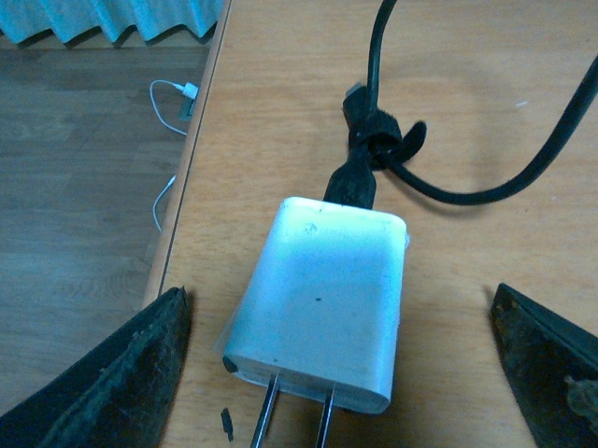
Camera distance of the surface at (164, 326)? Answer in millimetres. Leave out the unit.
90
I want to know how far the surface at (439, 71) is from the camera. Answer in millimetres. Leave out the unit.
184
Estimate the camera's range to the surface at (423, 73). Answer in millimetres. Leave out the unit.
183
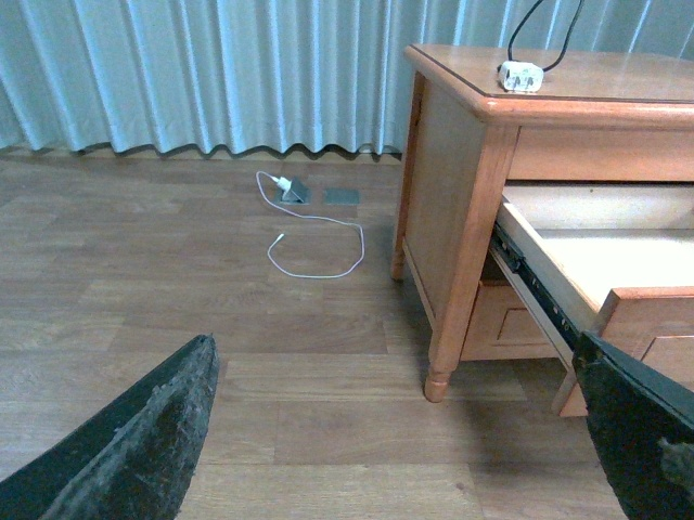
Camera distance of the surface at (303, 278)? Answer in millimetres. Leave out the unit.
1037
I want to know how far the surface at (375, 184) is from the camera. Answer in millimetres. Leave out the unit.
1512
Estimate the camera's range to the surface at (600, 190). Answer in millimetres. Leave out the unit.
575
